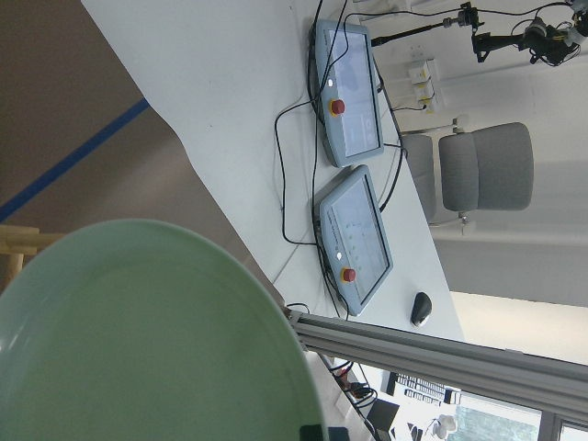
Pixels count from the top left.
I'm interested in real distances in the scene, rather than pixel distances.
The distance from the spot at x=149, y=345 to the spot at x=314, y=132 is 72.2 cm.
The spot at x=321, y=223 lies at a distance from the spot at x=317, y=286 of about 13.7 cm.
The spot at x=528, y=356 is more remote from the camera than the spot at x=149, y=345 by 26.8 cm.
